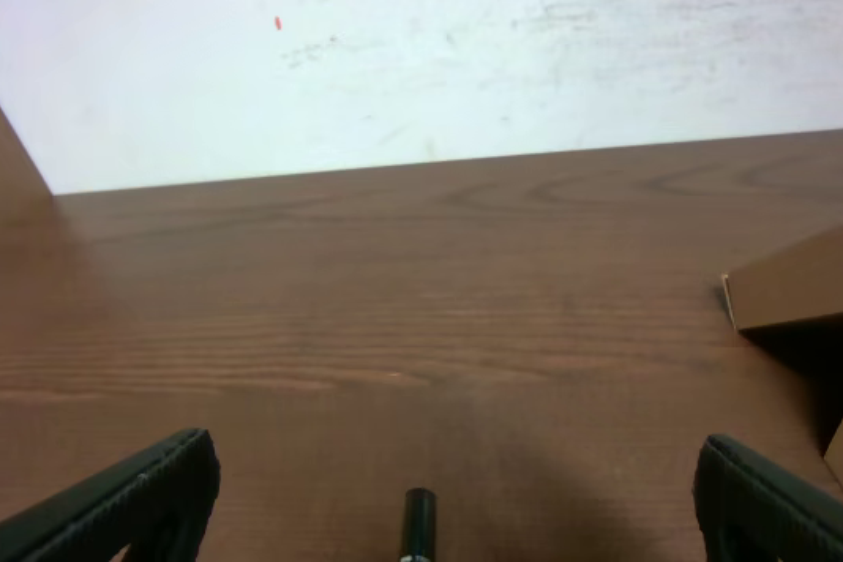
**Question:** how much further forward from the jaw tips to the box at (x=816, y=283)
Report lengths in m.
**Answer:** 0.148

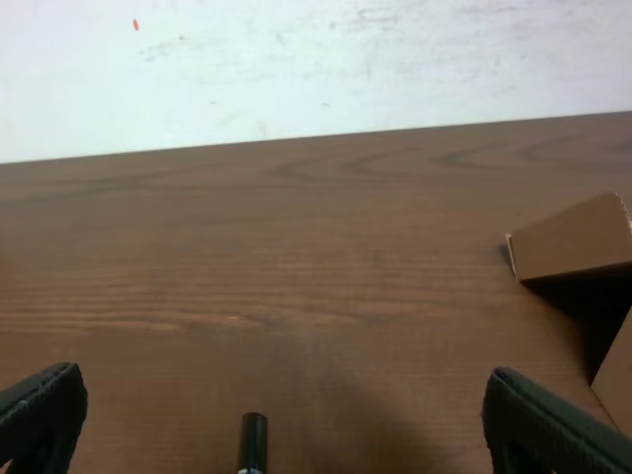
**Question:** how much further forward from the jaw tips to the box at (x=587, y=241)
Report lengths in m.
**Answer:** 0.146

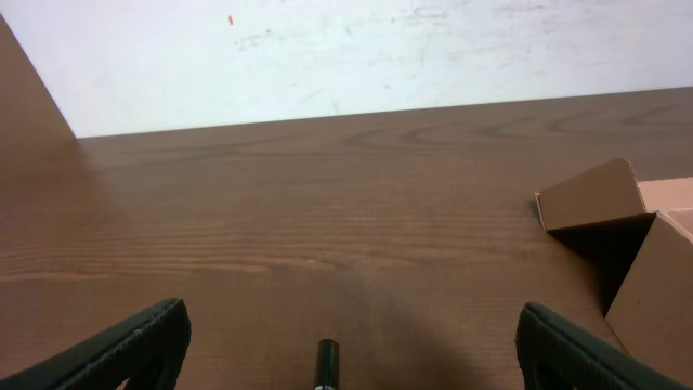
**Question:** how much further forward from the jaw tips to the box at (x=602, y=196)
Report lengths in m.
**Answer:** 0.146

